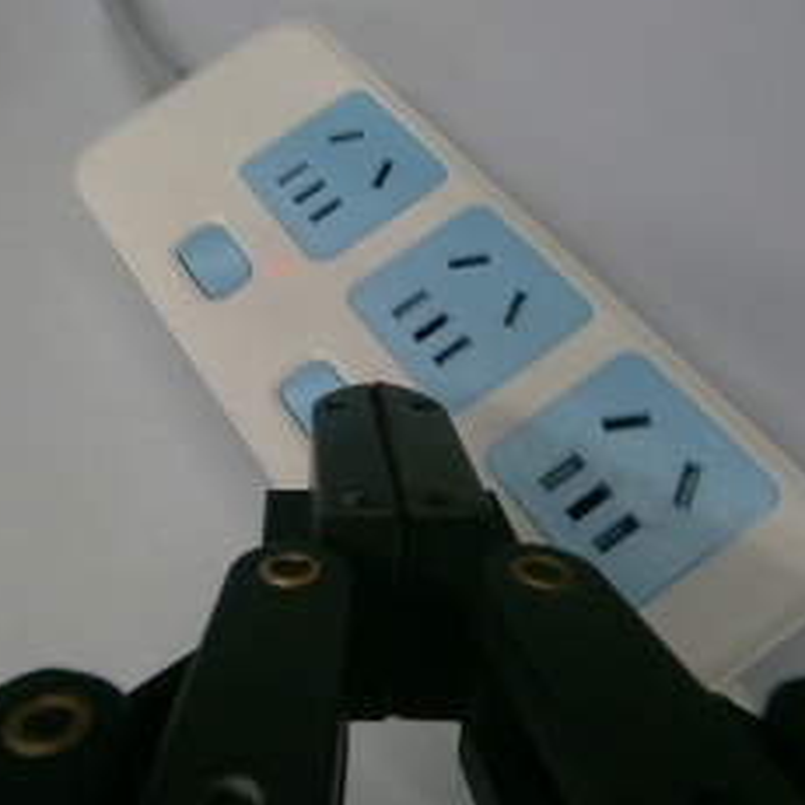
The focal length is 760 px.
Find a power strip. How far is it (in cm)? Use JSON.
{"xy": [337, 260], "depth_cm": 15.4}
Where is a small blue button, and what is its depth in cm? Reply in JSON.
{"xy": [208, 253], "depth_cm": 16.1}
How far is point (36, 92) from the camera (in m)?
0.234
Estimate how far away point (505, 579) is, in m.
0.069
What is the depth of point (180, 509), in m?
0.169
